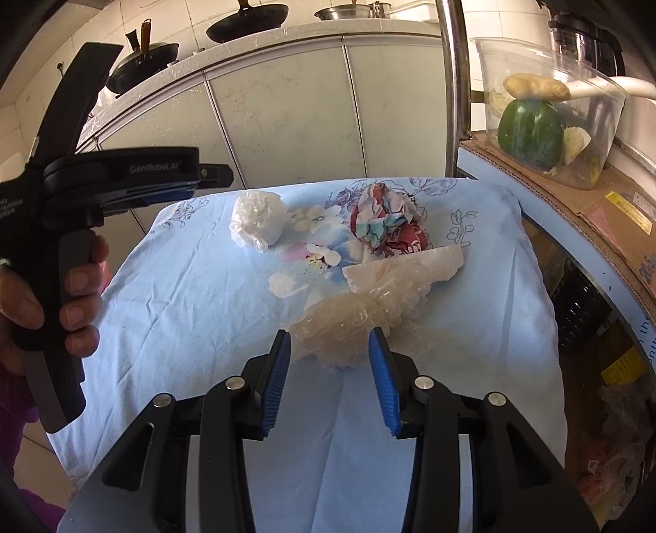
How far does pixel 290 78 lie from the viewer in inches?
21.41

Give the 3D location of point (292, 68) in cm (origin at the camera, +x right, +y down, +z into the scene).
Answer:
(-10.2, -55.6, 52.5)

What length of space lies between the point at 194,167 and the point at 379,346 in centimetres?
12.6

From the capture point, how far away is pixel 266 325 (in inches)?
7.57

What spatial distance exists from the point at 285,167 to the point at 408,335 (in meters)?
0.70

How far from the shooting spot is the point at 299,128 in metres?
0.66

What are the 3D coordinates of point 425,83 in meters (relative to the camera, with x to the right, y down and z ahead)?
(0.322, -0.629, 0.628)

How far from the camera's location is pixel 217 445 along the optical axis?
0.05 metres

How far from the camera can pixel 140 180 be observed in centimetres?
8.7

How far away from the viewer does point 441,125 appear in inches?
29.63

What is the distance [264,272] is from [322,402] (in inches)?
5.28

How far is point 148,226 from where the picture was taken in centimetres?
69.0

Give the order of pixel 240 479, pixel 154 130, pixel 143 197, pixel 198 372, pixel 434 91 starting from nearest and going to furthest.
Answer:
pixel 240 479 → pixel 143 197 → pixel 198 372 → pixel 154 130 → pixel 434 91

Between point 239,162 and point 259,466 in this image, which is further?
point 239,162

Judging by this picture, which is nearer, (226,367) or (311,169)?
(226,367)

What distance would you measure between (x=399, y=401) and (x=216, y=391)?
60 mm

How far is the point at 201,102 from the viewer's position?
1.684ft
